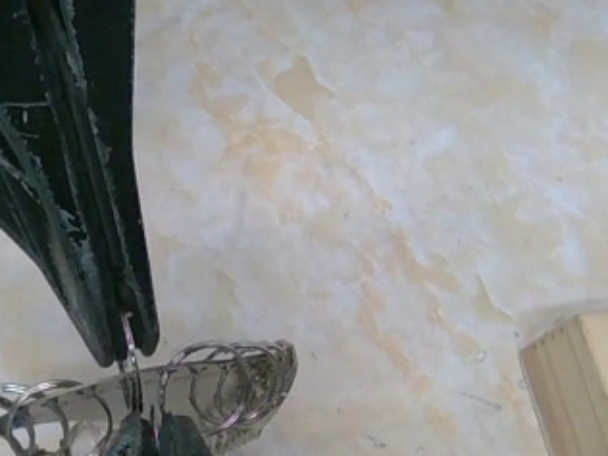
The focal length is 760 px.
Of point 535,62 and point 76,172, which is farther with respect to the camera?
point 535,62

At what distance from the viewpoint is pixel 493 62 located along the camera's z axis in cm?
45.5

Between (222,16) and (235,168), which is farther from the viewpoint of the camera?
(222,16)

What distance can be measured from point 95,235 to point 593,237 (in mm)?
333

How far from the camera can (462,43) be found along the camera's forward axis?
45.7cm

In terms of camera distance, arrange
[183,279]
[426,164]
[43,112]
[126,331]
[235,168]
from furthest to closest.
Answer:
[426,164]
[235,168]
[183,279]
[126,331]
[43,112]

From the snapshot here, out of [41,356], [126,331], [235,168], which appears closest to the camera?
[126,331]

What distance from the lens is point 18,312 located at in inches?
12.71

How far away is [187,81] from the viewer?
40.2 cm

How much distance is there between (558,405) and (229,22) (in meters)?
0.257

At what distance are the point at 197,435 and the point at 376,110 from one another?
1.037 feet

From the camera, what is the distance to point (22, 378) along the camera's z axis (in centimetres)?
31.0

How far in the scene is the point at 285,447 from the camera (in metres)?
0.324

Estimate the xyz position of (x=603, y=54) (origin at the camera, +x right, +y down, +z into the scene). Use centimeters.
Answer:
(16.7, -9.6, 47.6)

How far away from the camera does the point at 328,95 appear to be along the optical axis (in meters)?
0.419

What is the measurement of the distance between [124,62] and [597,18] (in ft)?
1.370

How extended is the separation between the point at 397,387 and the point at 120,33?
0.254 meters

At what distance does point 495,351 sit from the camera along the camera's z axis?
0.371 m

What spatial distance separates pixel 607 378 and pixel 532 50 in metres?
0.218

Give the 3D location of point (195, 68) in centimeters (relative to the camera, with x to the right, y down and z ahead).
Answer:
(-5.9, -8.3, 40.7)

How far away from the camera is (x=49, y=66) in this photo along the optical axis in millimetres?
127

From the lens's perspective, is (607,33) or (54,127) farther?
(607,33)

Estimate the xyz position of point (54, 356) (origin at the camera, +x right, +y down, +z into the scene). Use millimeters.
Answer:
(-110, 56, 317)
